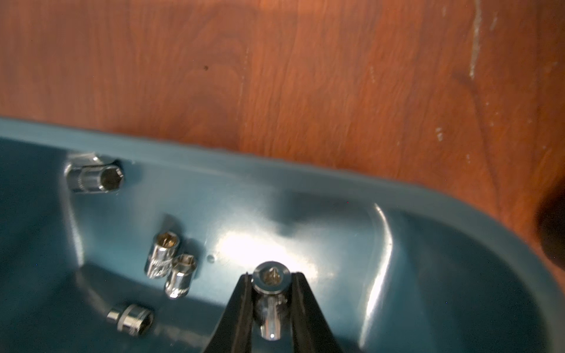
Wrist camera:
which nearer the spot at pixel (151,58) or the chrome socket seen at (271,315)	the chrome socket seen at (271,315)
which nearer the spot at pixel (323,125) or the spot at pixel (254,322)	the spot at pixel (254,322)
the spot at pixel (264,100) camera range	14.4 cm
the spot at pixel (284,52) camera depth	13.6 cm
